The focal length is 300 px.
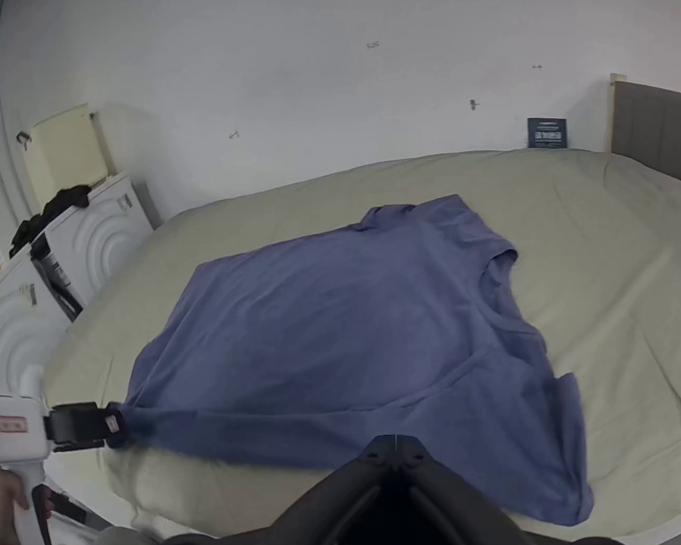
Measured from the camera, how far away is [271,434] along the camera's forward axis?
27.7 centimetres

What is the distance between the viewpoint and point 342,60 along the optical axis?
0.974 m

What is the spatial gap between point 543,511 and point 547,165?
0.913 m

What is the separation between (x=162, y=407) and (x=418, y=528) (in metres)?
0.424

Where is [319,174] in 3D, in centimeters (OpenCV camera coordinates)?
(-10.1, -42.0, 125.3)

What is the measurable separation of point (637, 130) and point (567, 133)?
323 millimetres

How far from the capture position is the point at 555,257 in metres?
0.387

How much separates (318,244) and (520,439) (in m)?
0.503

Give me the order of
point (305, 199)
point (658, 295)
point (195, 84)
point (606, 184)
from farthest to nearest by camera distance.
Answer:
1. point (195, 84)
2. point (305, 199)
3. point (606, 184)
4. point (658, 295)

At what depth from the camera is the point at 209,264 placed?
0.710 metres

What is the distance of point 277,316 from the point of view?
0.451 m

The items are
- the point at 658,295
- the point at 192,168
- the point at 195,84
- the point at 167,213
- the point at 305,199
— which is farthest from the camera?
the point at 167,213

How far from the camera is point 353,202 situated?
0.771 meters

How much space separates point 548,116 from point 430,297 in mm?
1091

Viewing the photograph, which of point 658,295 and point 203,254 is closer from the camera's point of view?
point 658,295

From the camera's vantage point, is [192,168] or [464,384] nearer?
[464,384]

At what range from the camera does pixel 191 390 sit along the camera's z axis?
1.241ft

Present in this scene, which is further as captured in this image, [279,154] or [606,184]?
[279,154]

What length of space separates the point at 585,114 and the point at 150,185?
2.102 meters

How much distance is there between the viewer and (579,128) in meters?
0.876

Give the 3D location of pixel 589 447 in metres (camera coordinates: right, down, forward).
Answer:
(0.219, 0.155, 0.170)

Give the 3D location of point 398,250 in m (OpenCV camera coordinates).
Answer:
(0.098, -0.038, 0.502)

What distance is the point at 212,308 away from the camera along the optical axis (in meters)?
0.542
